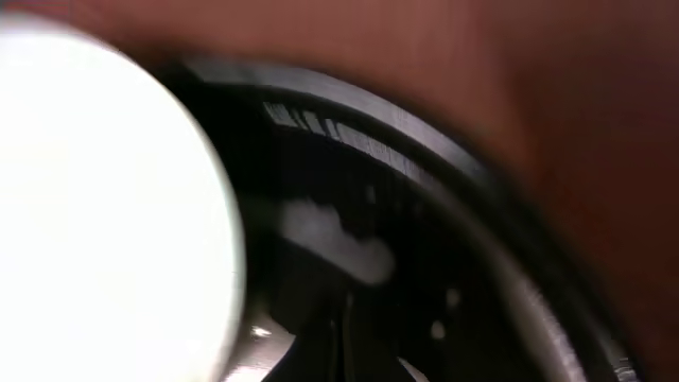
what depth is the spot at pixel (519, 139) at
About 150 mm.

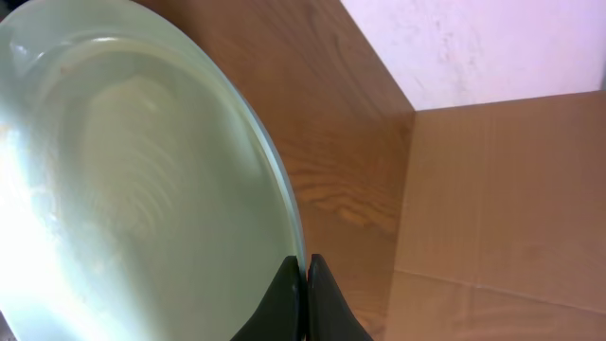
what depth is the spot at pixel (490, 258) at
About 619 mm.

